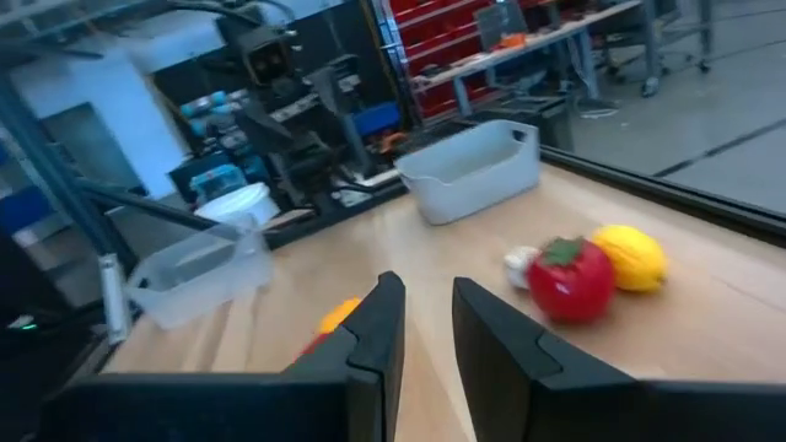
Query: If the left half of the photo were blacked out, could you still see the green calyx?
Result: yes
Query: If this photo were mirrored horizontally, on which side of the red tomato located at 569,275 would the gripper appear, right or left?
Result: right
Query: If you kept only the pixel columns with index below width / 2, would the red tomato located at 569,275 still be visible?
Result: no
